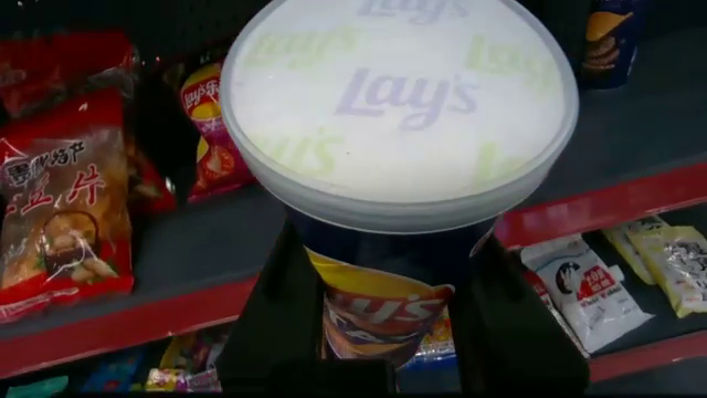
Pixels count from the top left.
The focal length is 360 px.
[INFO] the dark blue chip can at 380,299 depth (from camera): 8 cm
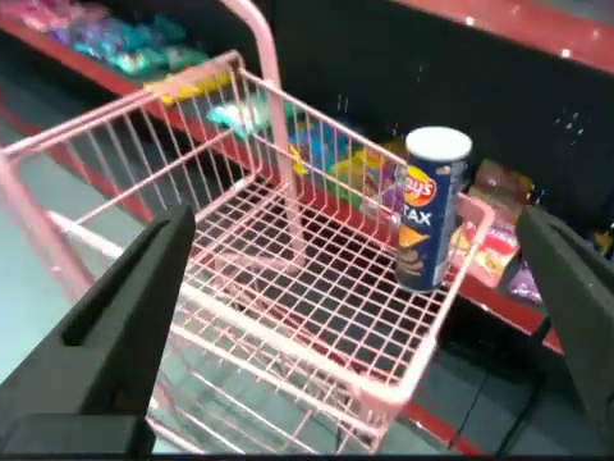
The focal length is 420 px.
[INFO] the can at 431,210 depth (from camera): 47 cm
